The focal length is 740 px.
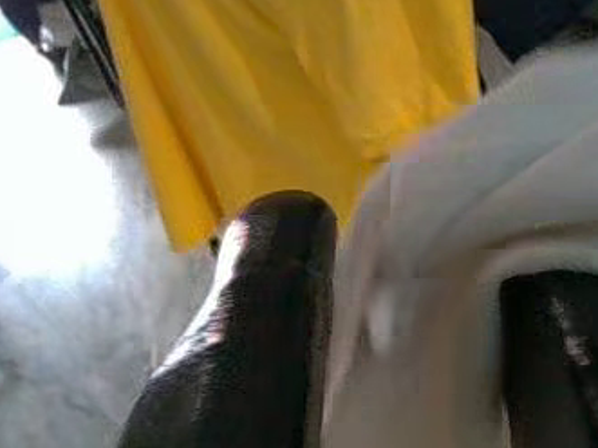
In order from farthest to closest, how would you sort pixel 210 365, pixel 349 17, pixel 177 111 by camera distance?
pixel 177 111 → pixel 349 17 → pixel 210 365

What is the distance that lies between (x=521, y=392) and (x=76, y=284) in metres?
1.274

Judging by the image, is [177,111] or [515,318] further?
[177,111]

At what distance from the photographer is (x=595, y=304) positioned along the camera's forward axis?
0.063 meters

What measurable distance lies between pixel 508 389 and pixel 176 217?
75.1 centimetres

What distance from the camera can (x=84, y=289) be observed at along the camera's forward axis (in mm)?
1262

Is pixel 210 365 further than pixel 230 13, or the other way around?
pixel 230 13

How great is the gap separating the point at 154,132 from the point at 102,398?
480 mm

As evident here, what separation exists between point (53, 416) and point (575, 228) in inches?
43.74

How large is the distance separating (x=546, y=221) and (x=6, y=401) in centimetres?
117.8

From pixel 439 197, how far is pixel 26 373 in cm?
118.2

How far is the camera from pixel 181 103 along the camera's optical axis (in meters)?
0.753

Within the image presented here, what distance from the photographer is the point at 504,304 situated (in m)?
0.075

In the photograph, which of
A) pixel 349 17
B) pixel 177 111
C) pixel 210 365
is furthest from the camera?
pixel 177 111

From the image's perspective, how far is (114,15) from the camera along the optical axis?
2.333 feet

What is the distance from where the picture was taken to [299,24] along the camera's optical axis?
625 mm

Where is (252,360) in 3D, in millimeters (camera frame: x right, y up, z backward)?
(-4, -12, -63)

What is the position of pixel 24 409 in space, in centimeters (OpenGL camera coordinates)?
(-39.5, -26.7, -110.3)

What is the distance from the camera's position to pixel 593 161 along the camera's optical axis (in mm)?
68

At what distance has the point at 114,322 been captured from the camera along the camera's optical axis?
118.5 centimetres

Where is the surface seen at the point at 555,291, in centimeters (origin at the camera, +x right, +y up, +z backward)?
(2.4, -0.6, -6.6)

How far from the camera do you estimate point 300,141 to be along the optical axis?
0.703 meters
